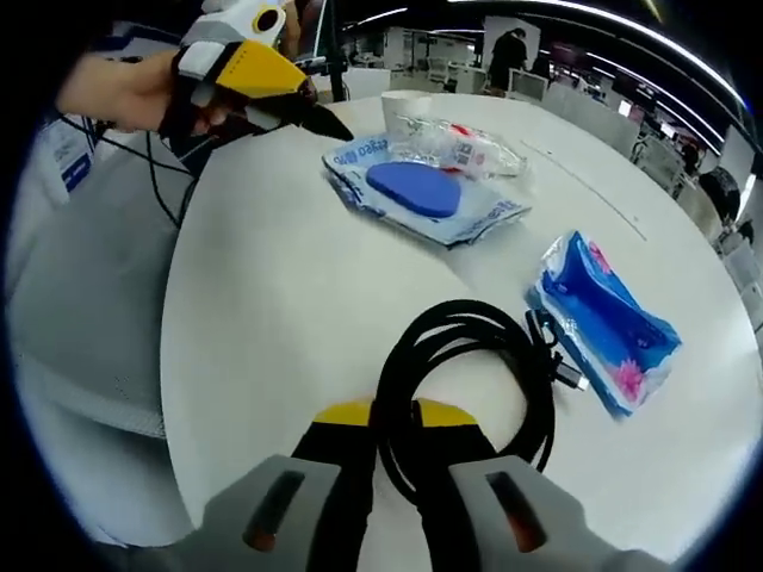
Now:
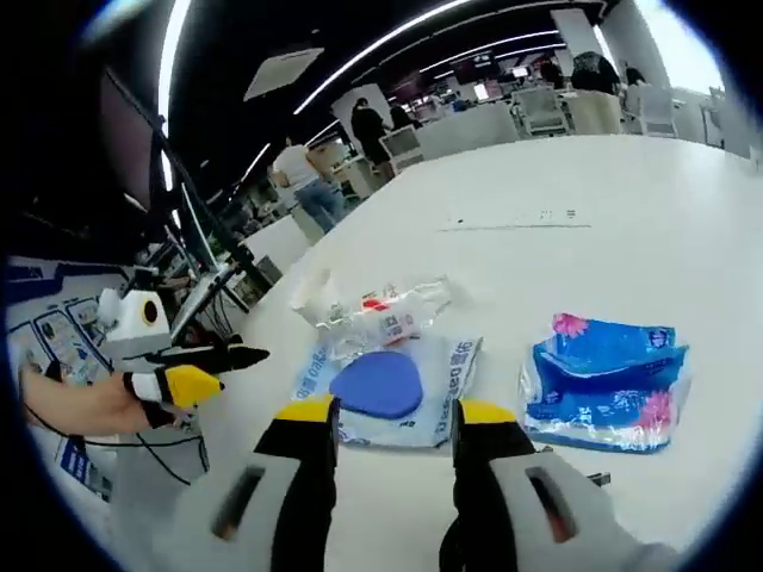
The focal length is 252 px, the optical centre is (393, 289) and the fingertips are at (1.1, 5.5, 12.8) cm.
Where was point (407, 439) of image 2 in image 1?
[424, 229]
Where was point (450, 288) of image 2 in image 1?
[523, 171]
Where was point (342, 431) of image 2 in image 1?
[361, 199]
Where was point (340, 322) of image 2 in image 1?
[419, 127]
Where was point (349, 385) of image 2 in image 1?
[389, 173]
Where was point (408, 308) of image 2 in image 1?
[487, 150]
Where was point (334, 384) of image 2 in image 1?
[374, 167]
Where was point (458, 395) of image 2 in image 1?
[494, 221]
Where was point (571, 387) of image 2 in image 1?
[582, 293]
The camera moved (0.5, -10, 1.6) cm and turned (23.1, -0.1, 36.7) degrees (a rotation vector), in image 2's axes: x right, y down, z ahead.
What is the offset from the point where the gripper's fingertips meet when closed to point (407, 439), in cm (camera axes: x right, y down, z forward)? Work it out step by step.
Same point in image 1: (424, 229)
Lens distortion: too large to triangulate
Depth ≈ 18.0 cm
Right of the camera ≈ 1.2 cm
Down from the camera ≈ 12.2 cm
Offset = (right, down, depth) - fingertips = (1.2, 12.2, 18.0) - (1.1, 5.5, 12.8) = (0.1, 6.7, 5.2) cm
Between the fingers? no
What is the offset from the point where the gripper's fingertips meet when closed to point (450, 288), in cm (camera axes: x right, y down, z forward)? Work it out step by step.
Same point in image 1: (523, 171)
Lens distortion: too large to triangulate
Depth ≈ 31.2 cm
Right of the camera ≈ 7.3 cm
Down from the camera ≈ -0.1 cm
Offset = (right, down, depth) - fingertips = (7.3, -0.1, 31.2) - (1.1, 5.5, 12.8) = (6.2, -5.6, 18.4) cm
Between the fingers? no
